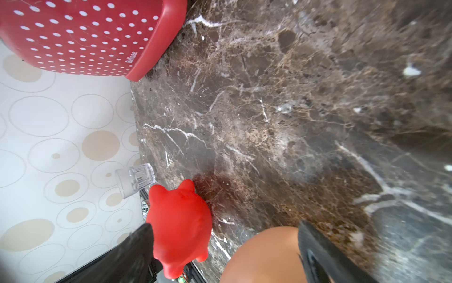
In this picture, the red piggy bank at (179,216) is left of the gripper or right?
My answer: left.
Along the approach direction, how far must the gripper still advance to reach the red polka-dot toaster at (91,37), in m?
0.178 m more.
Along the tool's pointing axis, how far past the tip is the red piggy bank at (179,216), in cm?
10.3 cm along the approach axis.
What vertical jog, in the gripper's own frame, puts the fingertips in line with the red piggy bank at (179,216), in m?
Shift 0.114 m down.
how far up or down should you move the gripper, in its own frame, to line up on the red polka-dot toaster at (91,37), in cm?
It's 10.8 cm up in the gripper's frame.
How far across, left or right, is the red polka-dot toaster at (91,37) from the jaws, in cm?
It comes to 17.8 cm to the left.
